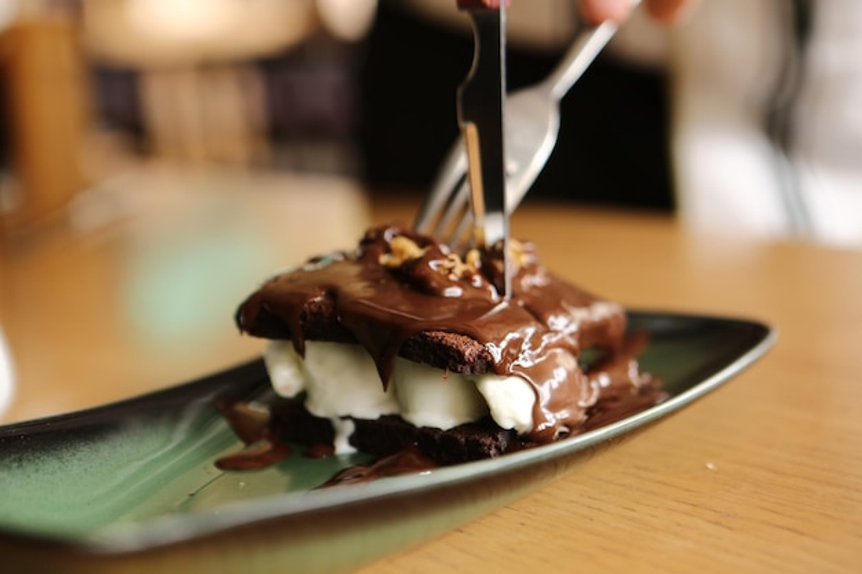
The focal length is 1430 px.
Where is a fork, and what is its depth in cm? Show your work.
Position in the image: (518, 142)
Edge pixels: (433, 233), (636, 2)
Size in pixels = √((636 - 433)² + (233 - 2)²) = 308 px
Real size ≈ 10.4 cm
Depth = focal length · real size / size in pixels = 1430 · 10.4 / 308 = 48.3 cm
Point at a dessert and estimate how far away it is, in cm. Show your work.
Position in the image: (437, 350)
Edge pixels: (238, 325), (656, 383)
Size in pixels = √((656 - 238)² + (383 - 325)²) = 422 px
Real size ≈ 11.6 cm
Depth = focal length · real size / size in pixels = 1430 · 11.6 / 422 = 39.3 cm
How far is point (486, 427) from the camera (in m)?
0.384
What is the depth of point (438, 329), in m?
0.372
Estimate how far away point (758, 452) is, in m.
0.394
